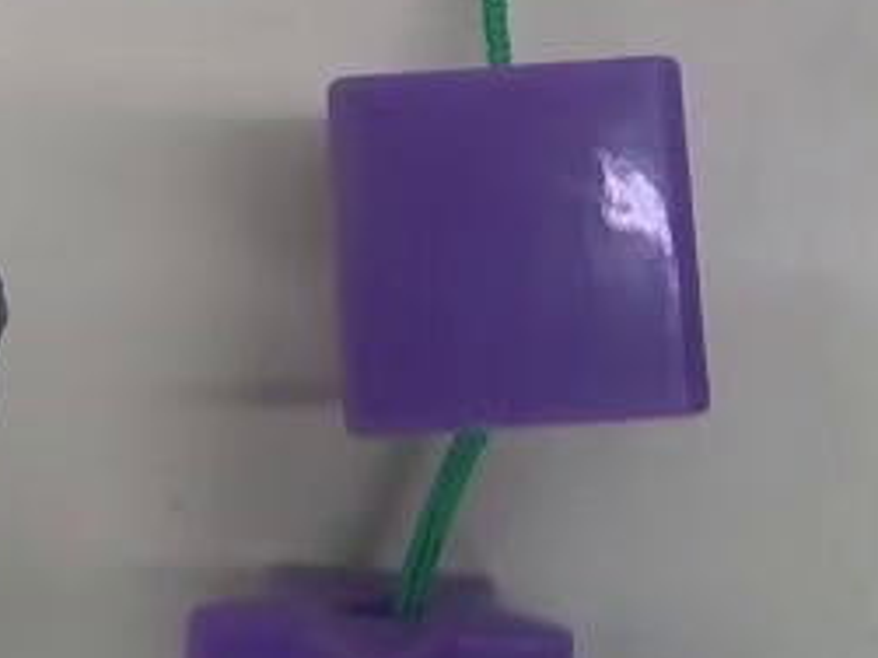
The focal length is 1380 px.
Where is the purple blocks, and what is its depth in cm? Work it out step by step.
Pixel: (515, 250)
Opposite edges: (503, 69), (528, 425)
Apparent span = sqrt((528 - 503)^2 + (425 - 69)^2) = 357 px
Real span ≈ 2.6 cm
Distance from the camera = focal length * real span / apparent span = 1380 * 2.6 / 357 = 10.1 cm
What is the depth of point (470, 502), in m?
0.124
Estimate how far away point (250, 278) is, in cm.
12.5
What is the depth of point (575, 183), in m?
0.101
